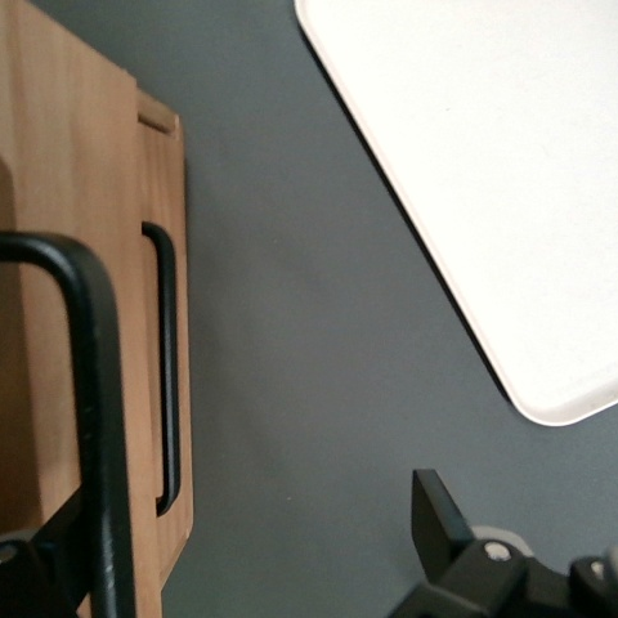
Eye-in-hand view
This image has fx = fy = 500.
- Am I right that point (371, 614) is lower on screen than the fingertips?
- Yes.
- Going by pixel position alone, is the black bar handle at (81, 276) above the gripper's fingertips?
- Yes.
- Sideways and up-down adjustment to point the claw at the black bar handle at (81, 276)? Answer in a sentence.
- Shift it 4.0 cm to the left and 6.6 cm up.
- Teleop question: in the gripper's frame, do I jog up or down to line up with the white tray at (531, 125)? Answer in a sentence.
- To aim directly at the white tray at (531, 125), the end effector must shift, in its own frame, up.
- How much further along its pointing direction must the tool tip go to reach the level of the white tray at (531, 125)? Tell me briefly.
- Roughly 21.2 cm ahead of the tips.
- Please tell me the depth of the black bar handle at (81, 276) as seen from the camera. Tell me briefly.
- 11.7 cm.
